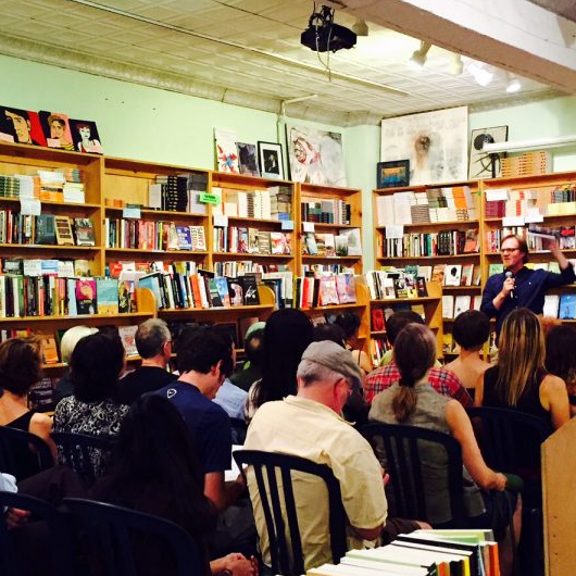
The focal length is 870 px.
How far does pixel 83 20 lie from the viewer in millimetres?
6505

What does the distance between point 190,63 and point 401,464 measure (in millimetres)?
5344

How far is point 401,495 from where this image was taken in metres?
3.40

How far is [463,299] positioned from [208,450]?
690cm

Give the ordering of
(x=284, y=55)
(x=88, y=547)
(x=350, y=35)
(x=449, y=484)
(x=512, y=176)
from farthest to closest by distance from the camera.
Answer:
(x=512, y=176) → (x=284, y=55) → (x=350, y=35) → (x=449, y=484) → (x=88, y=547)

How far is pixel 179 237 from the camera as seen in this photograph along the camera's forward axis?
7892mm

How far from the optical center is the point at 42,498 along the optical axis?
2602mm

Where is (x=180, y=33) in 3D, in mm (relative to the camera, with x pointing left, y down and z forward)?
(855, -2035, 6883)

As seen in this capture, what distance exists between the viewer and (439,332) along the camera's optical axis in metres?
9.68

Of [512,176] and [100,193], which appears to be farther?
[512,176]

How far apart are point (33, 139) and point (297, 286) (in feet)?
10.2

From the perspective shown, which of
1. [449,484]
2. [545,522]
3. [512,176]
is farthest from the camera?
[512,176]

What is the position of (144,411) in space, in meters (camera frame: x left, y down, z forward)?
(0.36, 0.31, 2.18)

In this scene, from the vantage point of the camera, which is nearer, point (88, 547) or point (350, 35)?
point (88, 547)

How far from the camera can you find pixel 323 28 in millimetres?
6153

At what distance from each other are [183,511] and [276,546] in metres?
0.66

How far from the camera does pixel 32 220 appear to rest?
22.0 feet

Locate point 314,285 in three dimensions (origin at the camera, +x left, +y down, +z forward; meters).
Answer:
(-0.27, -0.03, 8.95)

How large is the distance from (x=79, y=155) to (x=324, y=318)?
10.2 feet

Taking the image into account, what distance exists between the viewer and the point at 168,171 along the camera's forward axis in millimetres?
7957

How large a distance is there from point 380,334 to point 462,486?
6.41 m

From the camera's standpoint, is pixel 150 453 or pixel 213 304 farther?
pixel 213 304

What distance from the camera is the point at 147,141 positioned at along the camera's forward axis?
7895 millimetres
